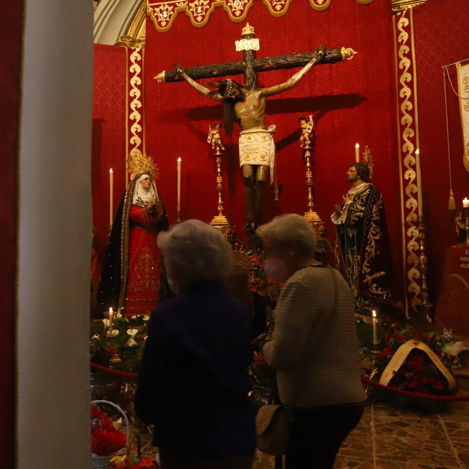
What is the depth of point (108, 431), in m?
2.283
